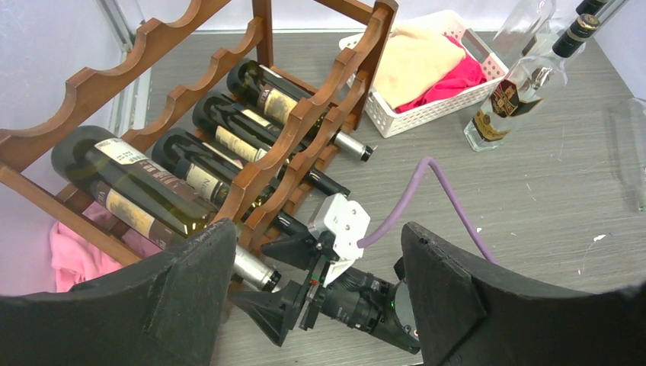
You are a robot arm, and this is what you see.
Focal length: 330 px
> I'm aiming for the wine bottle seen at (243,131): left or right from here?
Left, as far as I can tell.
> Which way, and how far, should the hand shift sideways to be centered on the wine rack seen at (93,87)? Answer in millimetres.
236mm to the left, roughly.
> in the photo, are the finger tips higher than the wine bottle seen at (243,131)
No.
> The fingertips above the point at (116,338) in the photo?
Yes.
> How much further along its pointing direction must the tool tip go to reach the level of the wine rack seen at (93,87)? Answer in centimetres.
21cm along the approach axis.
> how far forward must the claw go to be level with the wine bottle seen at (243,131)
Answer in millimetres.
About 328mm, forward only.
